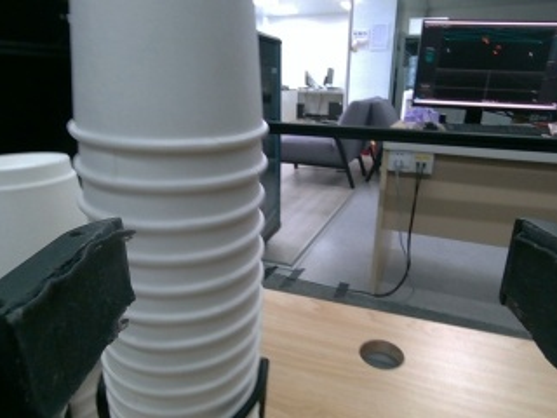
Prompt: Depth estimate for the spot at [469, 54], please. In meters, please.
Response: About 1.610m

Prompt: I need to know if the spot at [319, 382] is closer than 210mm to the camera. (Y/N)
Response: N

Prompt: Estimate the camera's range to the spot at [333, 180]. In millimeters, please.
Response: About 3696mm

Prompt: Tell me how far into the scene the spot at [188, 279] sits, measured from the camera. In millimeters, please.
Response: About 161mm

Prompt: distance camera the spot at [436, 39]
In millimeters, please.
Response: About 1620mm

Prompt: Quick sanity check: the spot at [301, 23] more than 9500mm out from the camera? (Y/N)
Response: N

